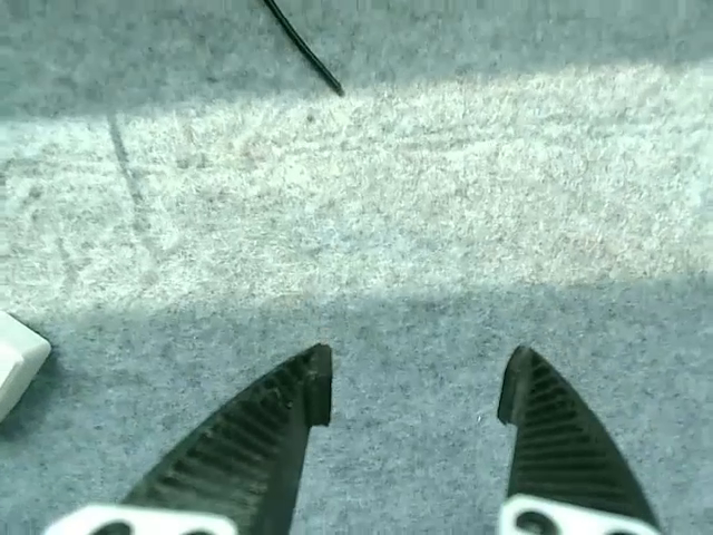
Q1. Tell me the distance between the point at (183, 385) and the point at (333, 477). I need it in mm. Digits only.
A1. 78

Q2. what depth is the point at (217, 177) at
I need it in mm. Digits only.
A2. 211

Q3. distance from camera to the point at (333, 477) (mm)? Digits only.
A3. 227

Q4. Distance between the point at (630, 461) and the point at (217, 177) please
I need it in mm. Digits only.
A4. 221

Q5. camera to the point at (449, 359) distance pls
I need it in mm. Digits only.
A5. 221

